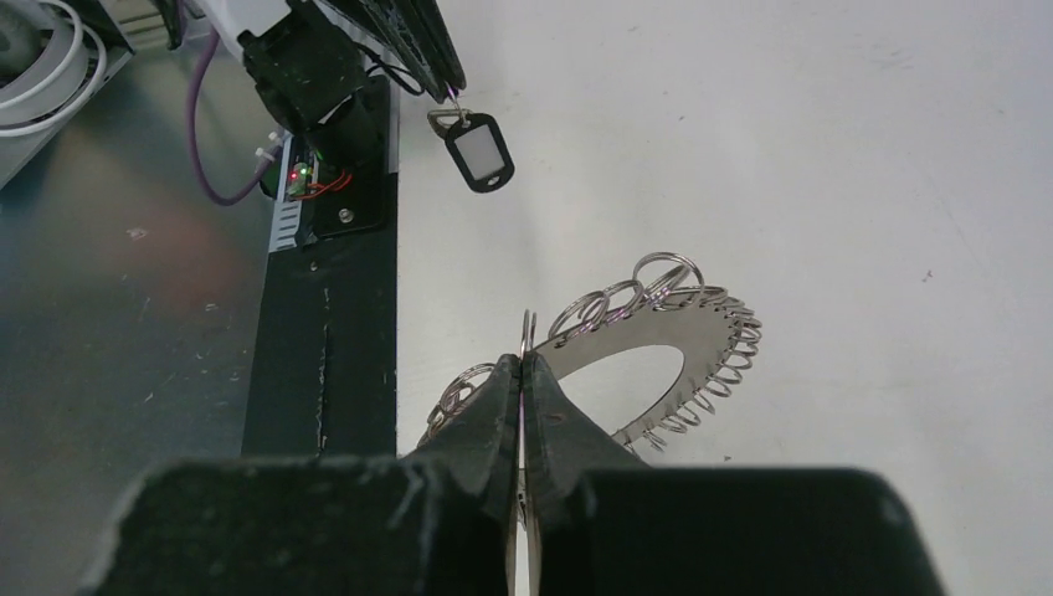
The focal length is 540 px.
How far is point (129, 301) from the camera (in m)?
0.50
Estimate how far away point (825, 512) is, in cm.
3.1
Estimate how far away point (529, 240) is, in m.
0.46
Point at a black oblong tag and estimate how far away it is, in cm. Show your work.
Position in the image: (477, 148)
Opposite edges: (463, 116), (494, 189)
Apparent size = sqrt((494 - 463)**2 + (189 - 116)**2) = 79 px
Actual size ~ 3.2 cm
Distance from the camera = focal length * actual size / apparent size = 540 * 3.2 / 79 = 21.9 cm
